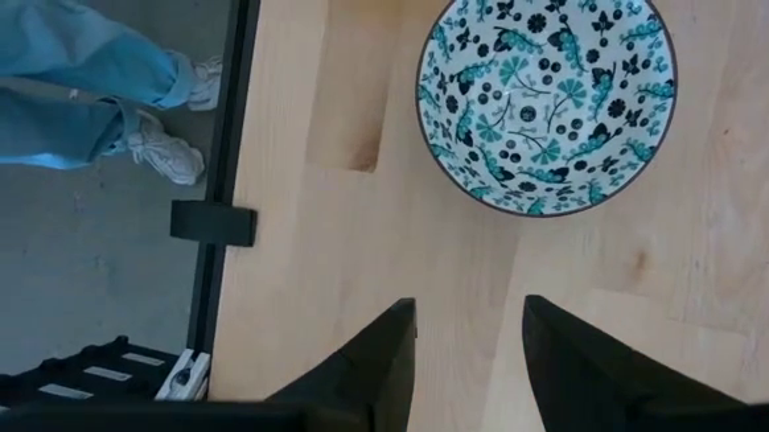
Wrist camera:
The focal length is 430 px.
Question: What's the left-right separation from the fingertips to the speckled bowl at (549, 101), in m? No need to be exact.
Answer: For the speckled bowl at (549, 101): 0.06 m right.

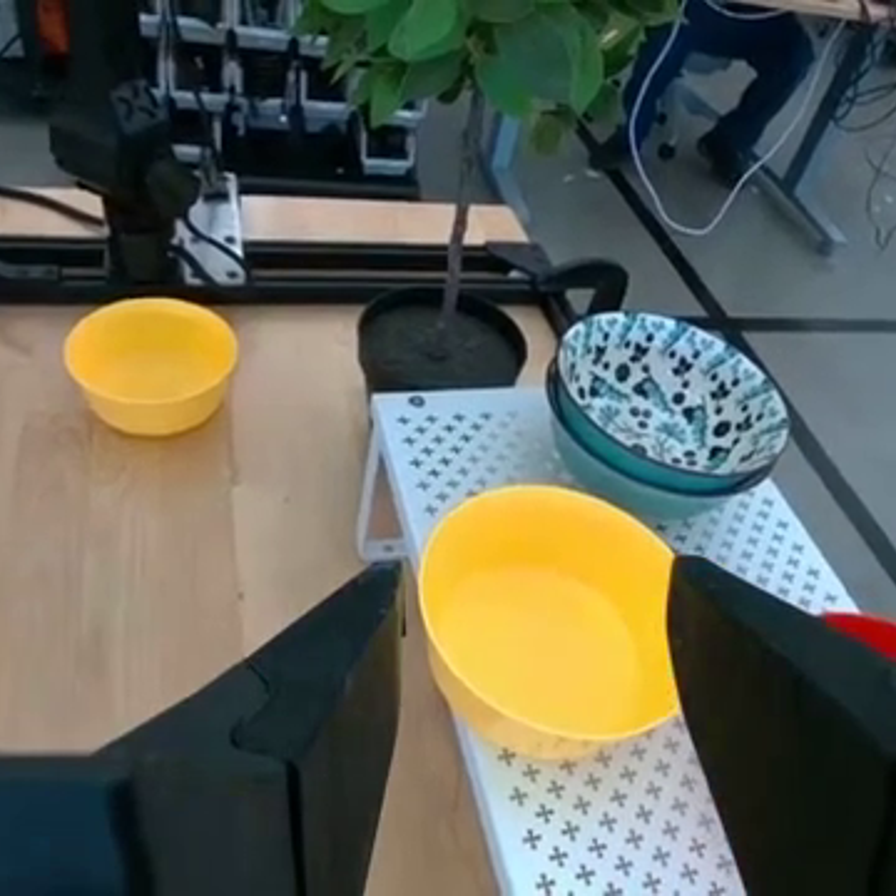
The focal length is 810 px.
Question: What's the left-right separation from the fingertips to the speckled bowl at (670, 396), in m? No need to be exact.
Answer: For the speckled bowl at (670, 396): 0.11 m right.

